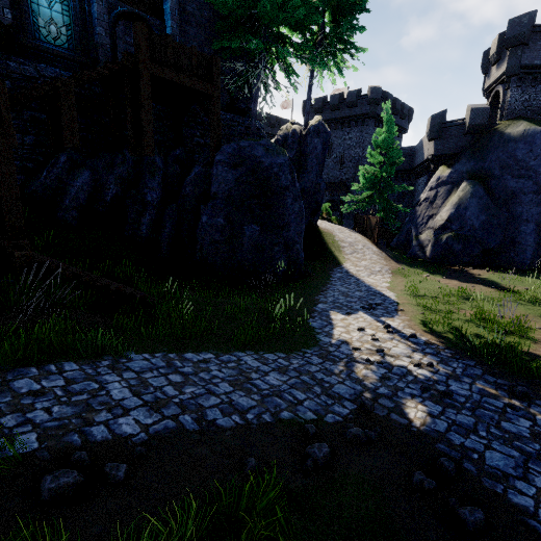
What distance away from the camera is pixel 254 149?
14310 mm

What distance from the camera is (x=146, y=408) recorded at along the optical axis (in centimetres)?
482

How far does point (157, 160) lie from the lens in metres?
14.8

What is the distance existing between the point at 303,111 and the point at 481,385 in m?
46.9

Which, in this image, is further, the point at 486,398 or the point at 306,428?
the point at 486,398

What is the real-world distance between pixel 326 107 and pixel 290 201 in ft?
116

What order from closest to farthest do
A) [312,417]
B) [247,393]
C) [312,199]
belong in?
[312,417], [247,393], [312,199]

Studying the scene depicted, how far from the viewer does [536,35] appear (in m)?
23.9

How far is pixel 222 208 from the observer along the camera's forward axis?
578 inches

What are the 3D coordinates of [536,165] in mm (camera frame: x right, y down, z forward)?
(18167, -7116, 22017)

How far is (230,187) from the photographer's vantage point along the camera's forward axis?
14447 millimetres

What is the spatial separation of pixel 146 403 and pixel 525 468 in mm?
5691

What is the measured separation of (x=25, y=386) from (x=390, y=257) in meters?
20.5

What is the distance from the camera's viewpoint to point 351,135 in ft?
142

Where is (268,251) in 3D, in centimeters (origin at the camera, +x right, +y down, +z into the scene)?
(-4, -85, 1544)

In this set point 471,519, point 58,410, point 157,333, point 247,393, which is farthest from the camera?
point 157,333

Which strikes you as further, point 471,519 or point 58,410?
point 58,410

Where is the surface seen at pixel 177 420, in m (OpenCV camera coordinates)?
(-1.30, 2.12, 4.64)

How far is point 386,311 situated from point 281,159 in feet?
25.5

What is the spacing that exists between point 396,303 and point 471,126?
20595 mm

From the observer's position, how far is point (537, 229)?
844 inches

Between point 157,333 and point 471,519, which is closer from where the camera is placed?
point 471,519

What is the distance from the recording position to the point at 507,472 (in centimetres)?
438
